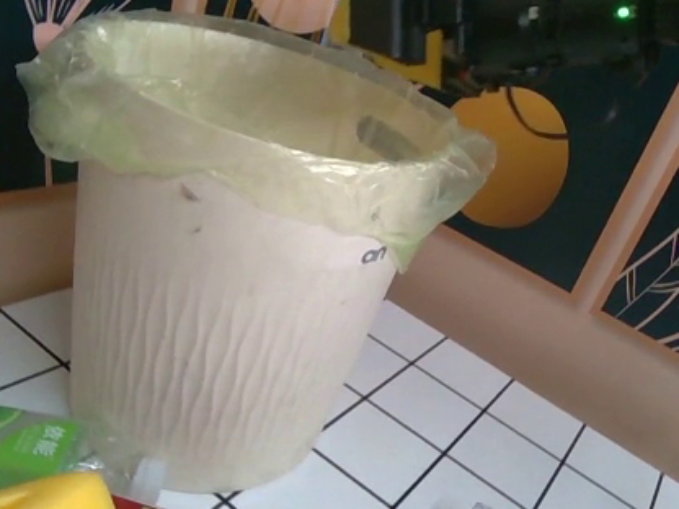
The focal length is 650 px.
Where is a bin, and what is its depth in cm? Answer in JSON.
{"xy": [266, 177], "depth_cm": 36.2}
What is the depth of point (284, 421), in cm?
49.3
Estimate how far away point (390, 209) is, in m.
0.416
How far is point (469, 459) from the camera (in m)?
0.645
